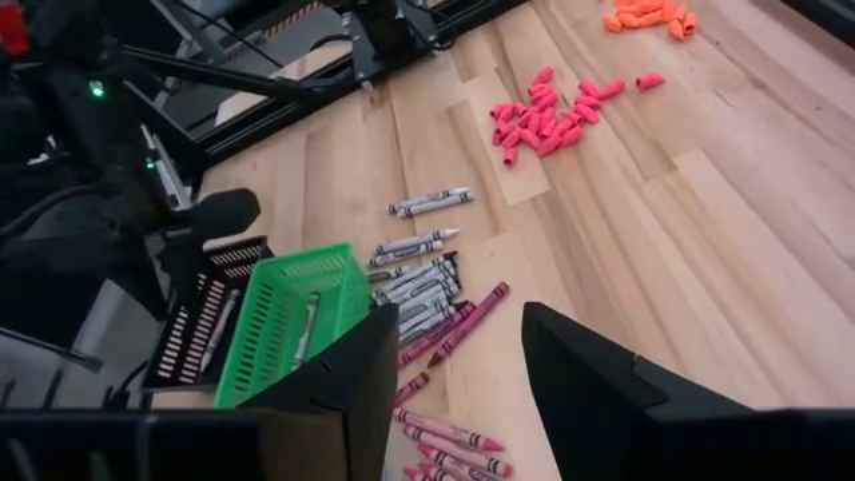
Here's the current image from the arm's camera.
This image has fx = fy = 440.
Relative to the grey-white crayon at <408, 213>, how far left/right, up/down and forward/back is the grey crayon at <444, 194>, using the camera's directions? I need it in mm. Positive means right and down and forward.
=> (+36, -18, -14)
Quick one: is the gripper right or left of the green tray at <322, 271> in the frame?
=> right
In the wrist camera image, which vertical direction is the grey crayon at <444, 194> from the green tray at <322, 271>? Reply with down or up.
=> up
